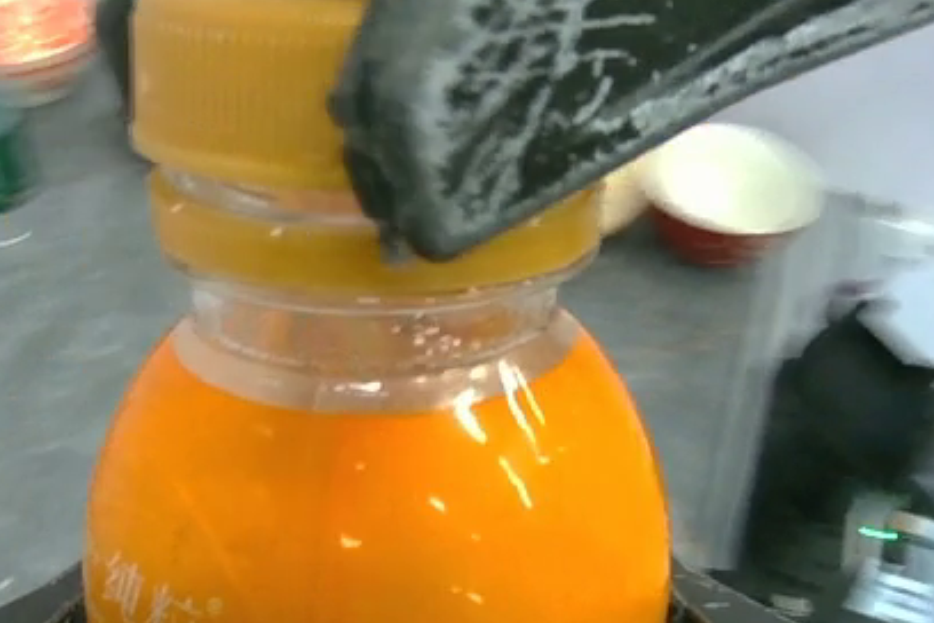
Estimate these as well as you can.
### If this photo were flipped top to bottom, would the orange cap at (234, 49) appear to the right or left of the orange juice bottle at (376, 553)?
left

### Which way must the camera pan, right or left, for the orange cap at (234, 49) to leave the frame without ever passing the middle?
right

